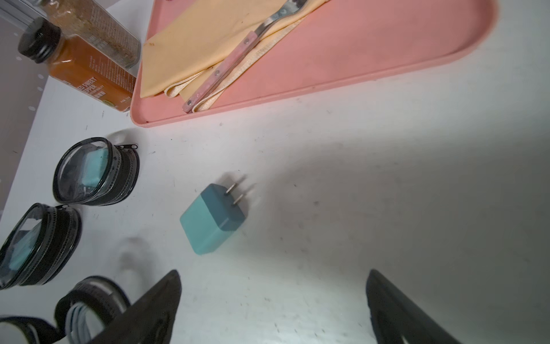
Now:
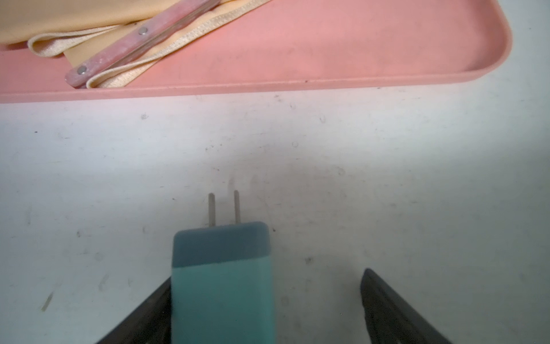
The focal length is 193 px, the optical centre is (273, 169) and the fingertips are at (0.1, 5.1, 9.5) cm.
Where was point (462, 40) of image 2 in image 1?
[457, 22]
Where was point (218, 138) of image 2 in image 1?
[261, 135]
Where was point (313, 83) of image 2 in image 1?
[319, 87]
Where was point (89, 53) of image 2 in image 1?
[192, 91]
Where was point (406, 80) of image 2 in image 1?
[396, 71]
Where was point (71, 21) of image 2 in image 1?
[181, 75]
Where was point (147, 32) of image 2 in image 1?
[219, 73]
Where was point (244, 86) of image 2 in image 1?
[275, 97]
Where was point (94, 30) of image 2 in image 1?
[192, 76]
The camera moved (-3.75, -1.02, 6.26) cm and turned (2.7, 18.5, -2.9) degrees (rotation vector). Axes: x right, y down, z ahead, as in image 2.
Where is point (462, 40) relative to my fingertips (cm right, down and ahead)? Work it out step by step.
Same point in image 1: (457, 22)
Lens distortion: small
Corrected for the turn = (457, 22) rotated by (-2.7, -18.5, 2.9) degrees = (365, 69)
Disparity in x = 365 - 462 = -97 px
Pixels from centre = 365 - 273 = 92 px
Depth = (focal length × move right - pixels from centre × move ahead) / disparity = (193 × (-3.75) - 92 × 6.26) / (-97) = (-723.75 - 575.92) / (-97) = -1299.67 / (-97) = 13.4 cm
Right of the camera ≈ 13.2 cm
Down from the camera ≈ -8.4 cm
From the fingertips = (right, down, depth) - fingertips = (13.2, -8.4, 13.4) - (0.1, 5.1, 9.5) = (13.1, -13.5, 3.9) cm
Would closing now pinch that exact spot? no
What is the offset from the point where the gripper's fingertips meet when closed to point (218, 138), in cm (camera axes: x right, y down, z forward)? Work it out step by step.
Same point in image 1: (261, 135)
Lens distortion: small
Corrected for the turn = (261, 135) rotated by (-2.7, -18.5, 2.9) degrees = (197, 140)
Disparity in x = 197 - 218 = -21 px
Pixels from centre = 197 - 273 = -76 px
Depth = (focal length × move right - pixels from centre × move ahead) / disparity = (193 × (-3.75) - (-76) × 6.26) / (-21) = (-723.75 - (-475.76)) / (-21) = -247.99 / (-21) = 11.8 cm
Right of the camera = (x - centre x) × depth / focal length = (218 - 273) × 11.8 / 193 = -3.4 cm
Down from the camera = (y - centre y) × depth / focal length = (138 - 169) × 11.8 / 193 = -1.9 cm
From the fingertips = (right, down, depth) - fingertips = (-3.4, -1.9, 11.8) - (0.1, 5.1, 9.5) = (-3.5, -7.0, 2.3) cm
Would closing now pinch that exact spot? no
